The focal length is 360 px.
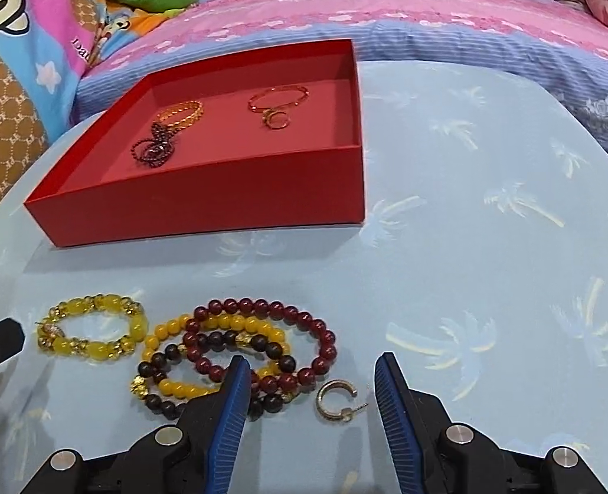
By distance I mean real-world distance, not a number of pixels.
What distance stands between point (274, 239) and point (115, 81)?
47.5 cm

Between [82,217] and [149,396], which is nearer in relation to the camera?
[149,396]

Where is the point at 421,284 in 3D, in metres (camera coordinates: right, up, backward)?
(0.058, -0.018, -0.174)

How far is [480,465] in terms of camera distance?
6.0 cm

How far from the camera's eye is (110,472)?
5.9 centimetres

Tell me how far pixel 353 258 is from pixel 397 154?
103 mm

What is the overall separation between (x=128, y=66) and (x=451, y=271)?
560 mm

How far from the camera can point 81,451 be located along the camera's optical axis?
5.30 inches

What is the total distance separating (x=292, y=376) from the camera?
14.1cm

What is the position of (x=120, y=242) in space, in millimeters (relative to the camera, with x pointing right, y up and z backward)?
(-129, 5, -235)

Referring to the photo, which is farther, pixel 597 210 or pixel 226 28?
pixel 226 28

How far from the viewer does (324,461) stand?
124mm

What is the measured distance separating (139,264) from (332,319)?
0.424ft

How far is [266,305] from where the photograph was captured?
0.174 meters

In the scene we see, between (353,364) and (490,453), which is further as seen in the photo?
(353,364)

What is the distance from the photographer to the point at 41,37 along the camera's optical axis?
1.351 ft

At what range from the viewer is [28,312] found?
0.205m

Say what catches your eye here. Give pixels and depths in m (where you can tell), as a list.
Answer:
- yellow bead bracelet [92,334]
- gold hoop earring [337,400]
- red tray [204,216]: 0.211 m
- light blue palm-print cloth [517,293]: 0.160 m
